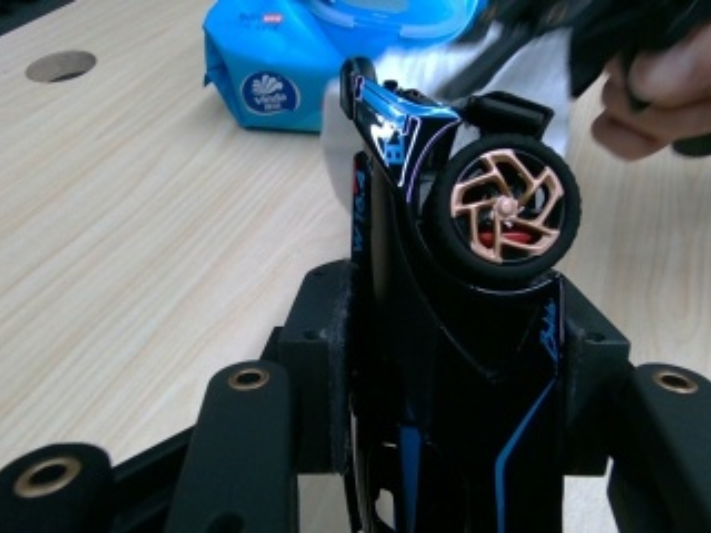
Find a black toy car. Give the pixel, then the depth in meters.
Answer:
[452,334], 0.075 meters

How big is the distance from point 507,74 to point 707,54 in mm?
73

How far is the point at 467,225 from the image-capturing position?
0.075 meters

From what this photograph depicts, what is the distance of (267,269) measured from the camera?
0.245m

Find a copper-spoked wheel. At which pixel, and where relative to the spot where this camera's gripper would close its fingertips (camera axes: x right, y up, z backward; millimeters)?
(503, 209), offset (5, 15, 39)

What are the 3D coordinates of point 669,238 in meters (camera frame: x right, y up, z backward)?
(0.169, 0.015, -0.246)

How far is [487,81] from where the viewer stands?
0.119 metres

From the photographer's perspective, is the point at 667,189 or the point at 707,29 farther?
the point at 667,189

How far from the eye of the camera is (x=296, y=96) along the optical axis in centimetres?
28.8

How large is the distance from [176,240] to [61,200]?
0.081 m

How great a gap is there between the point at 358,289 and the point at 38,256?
0.234 m

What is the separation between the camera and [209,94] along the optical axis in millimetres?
352

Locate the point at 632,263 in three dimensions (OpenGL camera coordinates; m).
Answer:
(0.142, 0.002, -0.237)

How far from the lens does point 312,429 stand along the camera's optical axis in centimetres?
7.5

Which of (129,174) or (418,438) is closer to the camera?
(418,438)

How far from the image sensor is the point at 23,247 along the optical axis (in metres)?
0.262

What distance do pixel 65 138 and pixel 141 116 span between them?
4.8 cm

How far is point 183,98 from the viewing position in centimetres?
34.8

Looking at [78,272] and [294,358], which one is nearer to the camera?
[294,358]
